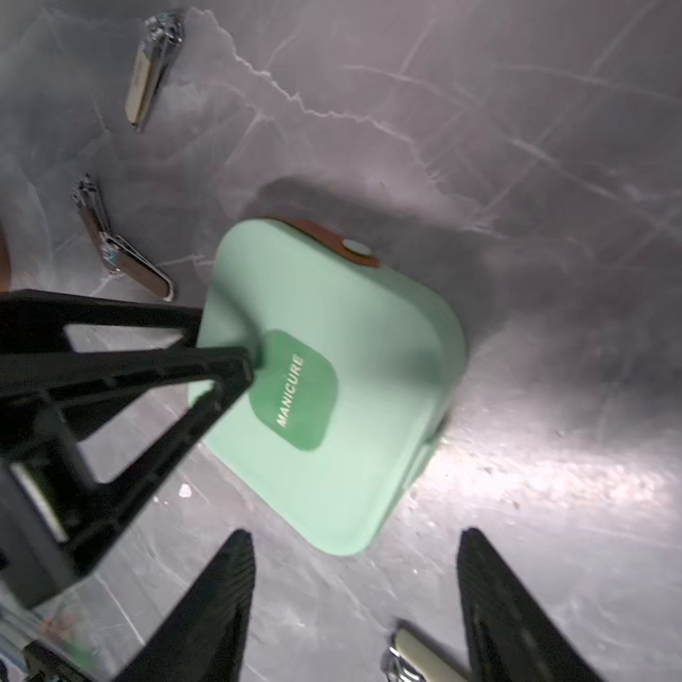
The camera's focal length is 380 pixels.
In the gripper frame, the vertical correction needed to align with the mint green rounded-square case near (352,337) is 3 centimeters up.
The forward offset of the mint green rounded-square case near (352,337) from the gripper's fingertips along the gripper's axis is 5 centimeters.
